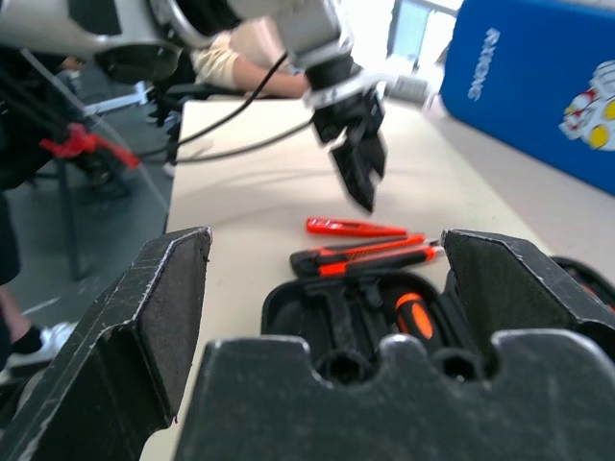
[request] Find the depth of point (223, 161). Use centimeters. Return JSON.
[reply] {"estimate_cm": 48.1}
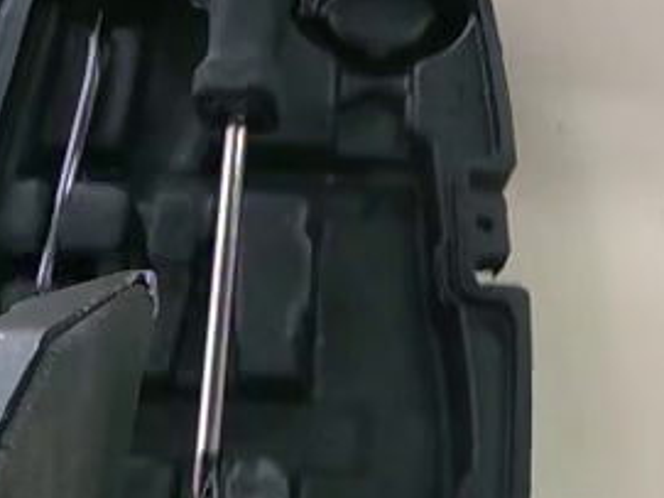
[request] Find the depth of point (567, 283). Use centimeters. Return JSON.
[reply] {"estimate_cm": 26.8}
